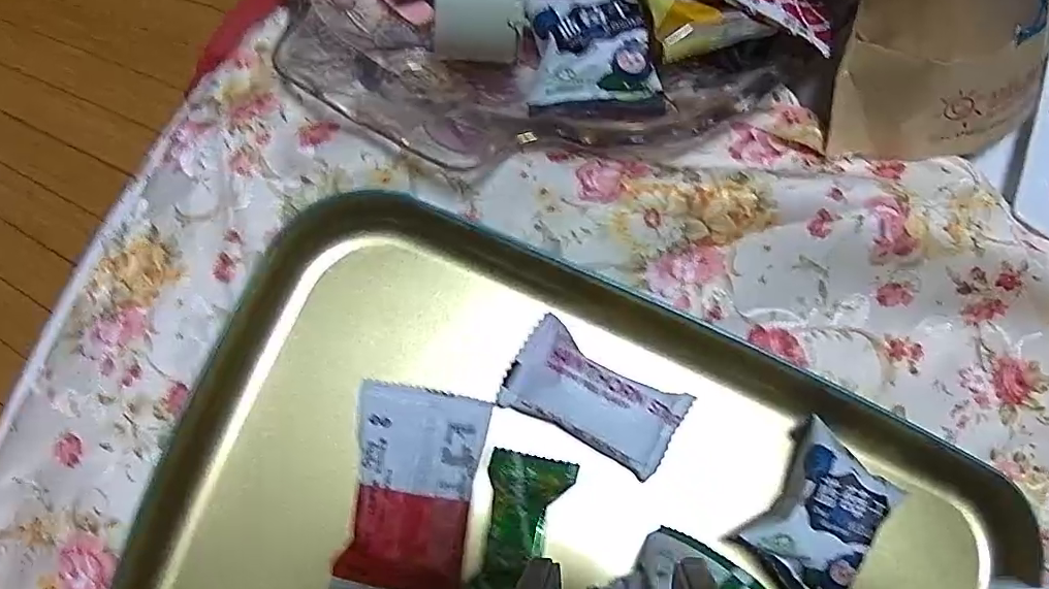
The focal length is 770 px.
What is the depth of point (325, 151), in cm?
26.6
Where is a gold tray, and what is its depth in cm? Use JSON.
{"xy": [372, 285], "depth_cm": 26.9}
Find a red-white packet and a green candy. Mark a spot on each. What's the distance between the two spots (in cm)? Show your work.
Red-white packet: pixel (417, 438), depth ≈ 25.6 cm
Green candy: pixel (527, 481), depth ≈ 26.2 cm
Gap in the image plane ≈ 4.0 cm
Depth gap = 26.2 - 25.6 = 0.6 cm
Total distance = √(gap in the image plane² + depth gap²) = √(4.0² + 0.6²) = 4.0 cm
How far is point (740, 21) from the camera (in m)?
0.265
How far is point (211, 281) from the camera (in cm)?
25.6
